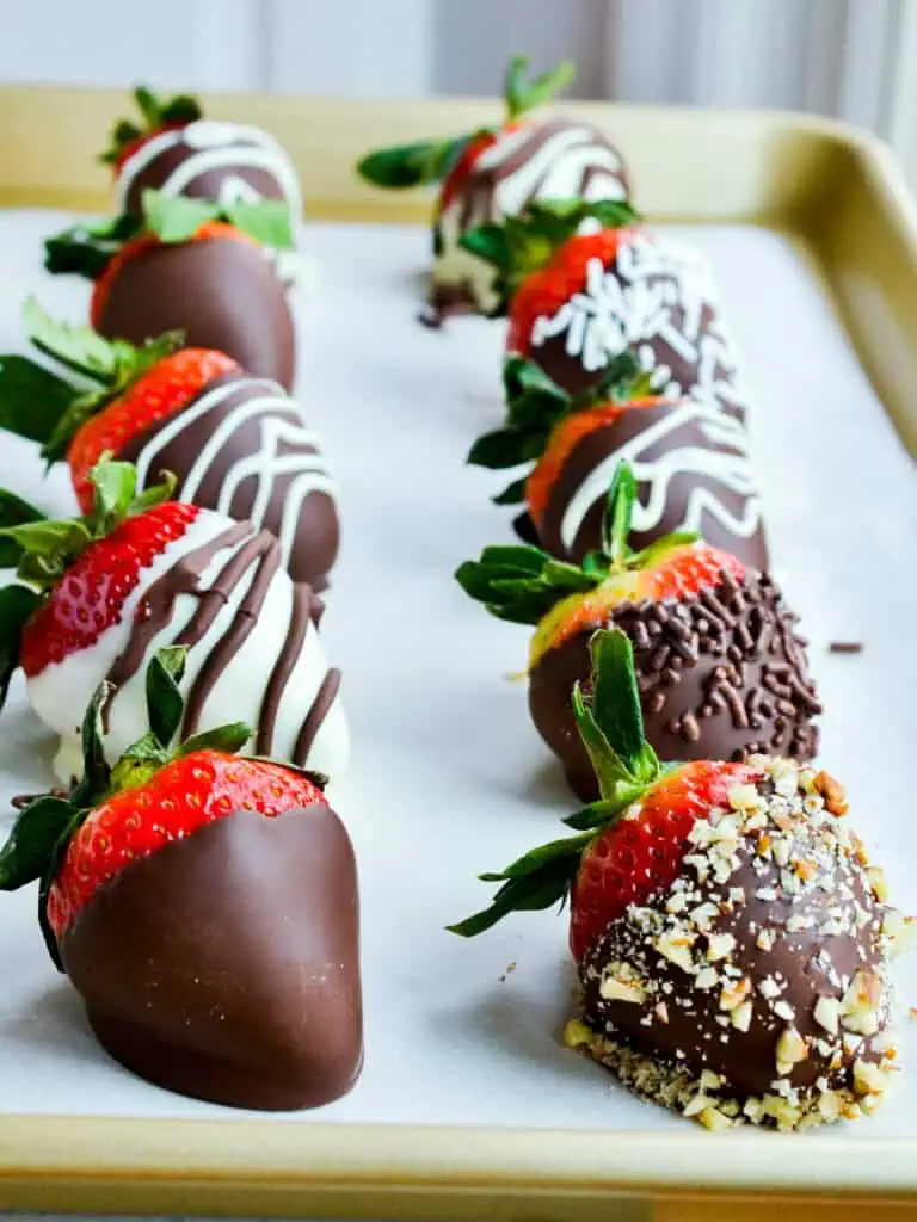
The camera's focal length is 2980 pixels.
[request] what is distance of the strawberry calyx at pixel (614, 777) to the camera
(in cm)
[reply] Approx. 40.8 cm
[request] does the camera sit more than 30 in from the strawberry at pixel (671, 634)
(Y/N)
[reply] N
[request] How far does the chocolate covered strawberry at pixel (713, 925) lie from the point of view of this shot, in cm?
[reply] Approx. 39.6 cm
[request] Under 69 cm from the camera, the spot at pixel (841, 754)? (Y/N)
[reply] Y
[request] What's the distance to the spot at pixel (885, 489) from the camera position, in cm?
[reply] Approx. 58.1 cm
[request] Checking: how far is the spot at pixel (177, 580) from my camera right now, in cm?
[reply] Approx. 44.9 cm
